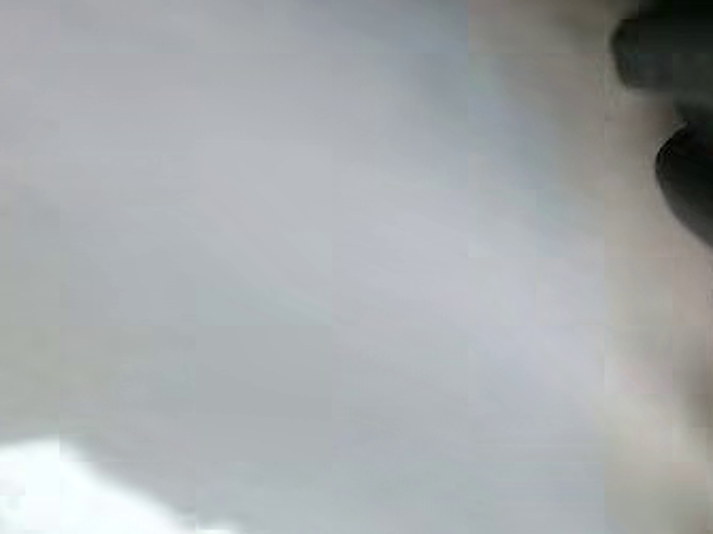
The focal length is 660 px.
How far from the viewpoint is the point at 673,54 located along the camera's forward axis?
2.93 inches

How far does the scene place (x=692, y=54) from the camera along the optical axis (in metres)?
0.072

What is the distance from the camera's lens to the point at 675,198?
0.273 feet

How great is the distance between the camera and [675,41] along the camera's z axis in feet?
0.242
